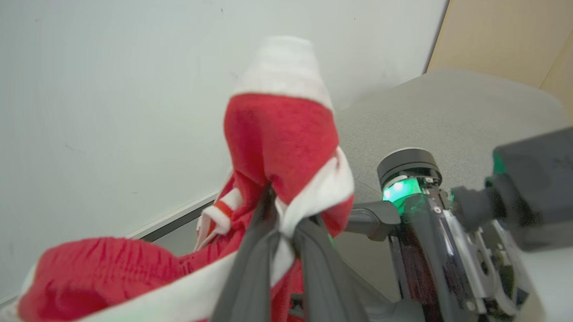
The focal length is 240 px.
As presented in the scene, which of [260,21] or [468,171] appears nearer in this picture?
[468,171]

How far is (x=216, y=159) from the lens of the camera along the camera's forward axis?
767 millimetres

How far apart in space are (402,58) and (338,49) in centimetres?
59.6

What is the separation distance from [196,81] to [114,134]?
235 mm

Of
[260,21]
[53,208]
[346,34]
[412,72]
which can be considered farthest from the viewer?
[412,72]

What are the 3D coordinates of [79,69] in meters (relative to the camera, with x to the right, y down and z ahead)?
(-0.404, -0.180, 0.450)

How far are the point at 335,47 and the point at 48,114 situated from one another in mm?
882

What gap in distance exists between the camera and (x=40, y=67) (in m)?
0.409

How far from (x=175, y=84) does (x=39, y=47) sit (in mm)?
252

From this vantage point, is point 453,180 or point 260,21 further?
point 260,21

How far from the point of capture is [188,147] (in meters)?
0.683

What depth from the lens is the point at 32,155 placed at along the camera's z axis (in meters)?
0.447

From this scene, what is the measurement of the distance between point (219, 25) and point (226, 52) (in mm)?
66

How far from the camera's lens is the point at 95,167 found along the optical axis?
0.537 metres

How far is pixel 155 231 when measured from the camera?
2.327 feet

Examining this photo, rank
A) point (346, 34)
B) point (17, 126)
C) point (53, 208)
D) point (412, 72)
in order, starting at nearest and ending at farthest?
point (17, 126) → point (53, 208) → point (346, 34) → point (412, 72)

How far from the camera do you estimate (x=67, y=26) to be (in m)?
0.415

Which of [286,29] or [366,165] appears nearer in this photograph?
[366,165]

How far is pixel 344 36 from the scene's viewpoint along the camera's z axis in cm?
93.6

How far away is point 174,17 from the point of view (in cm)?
52.9

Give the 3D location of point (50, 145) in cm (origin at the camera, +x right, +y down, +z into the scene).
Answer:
(-48.3, -3.2, 46.1)

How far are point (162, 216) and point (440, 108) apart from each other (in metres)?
0.903

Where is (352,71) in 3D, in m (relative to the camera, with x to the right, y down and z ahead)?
(0.288, -0.394, 1.068)
